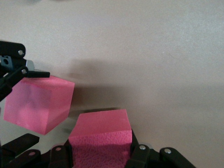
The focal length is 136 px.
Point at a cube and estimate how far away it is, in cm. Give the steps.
Location: (101, 140)
Edges: (68, 138), (132, 138)
Size in pixels = 132 − 68 = 64 px
Physical size ≈ 5.8 cm
Distance from the camera = focal length × physical size / size in pixels = 136 × 5.8 / 64 = 12.3 cm
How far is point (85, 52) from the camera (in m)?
0.202
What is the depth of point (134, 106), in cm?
20.0
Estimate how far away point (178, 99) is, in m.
0.188
